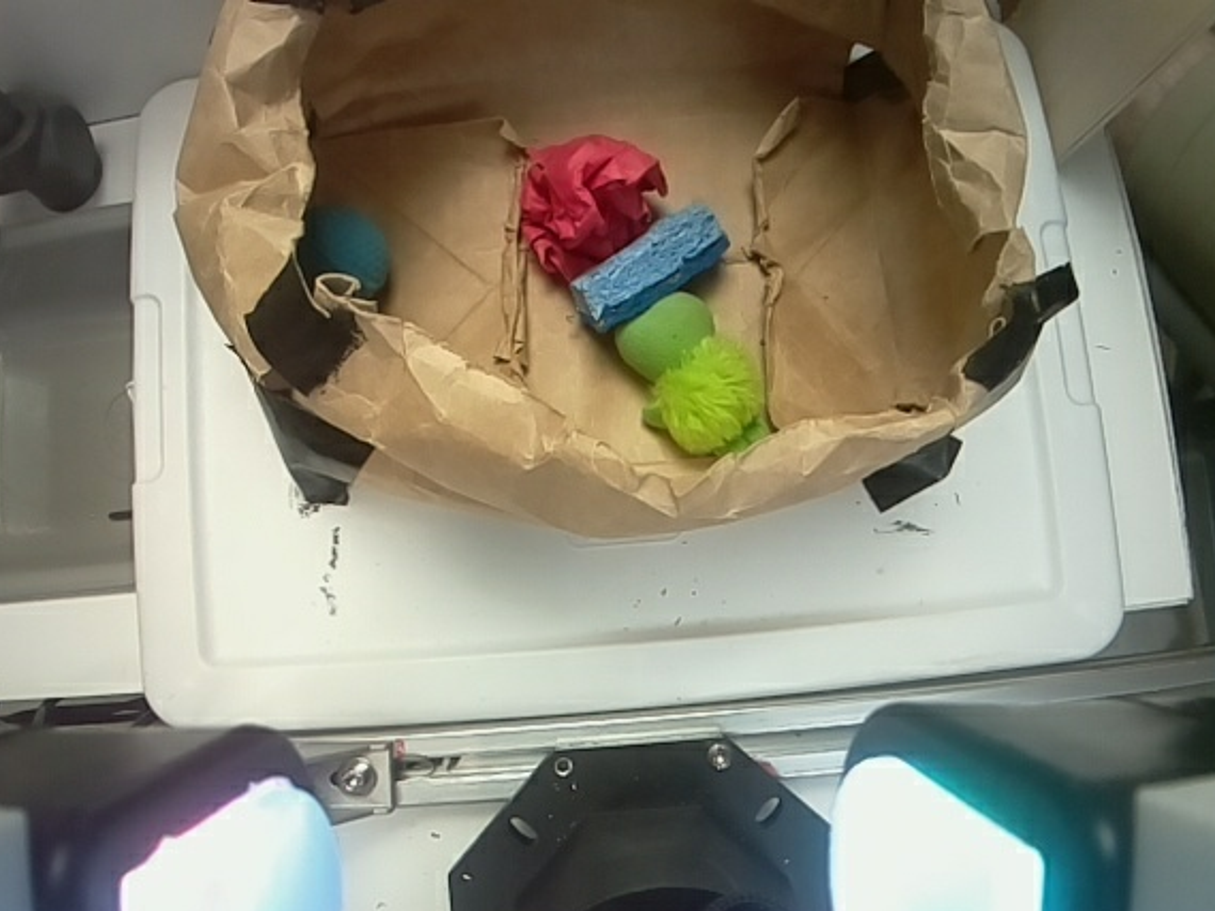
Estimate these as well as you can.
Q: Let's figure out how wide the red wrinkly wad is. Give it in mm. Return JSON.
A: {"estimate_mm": 59}
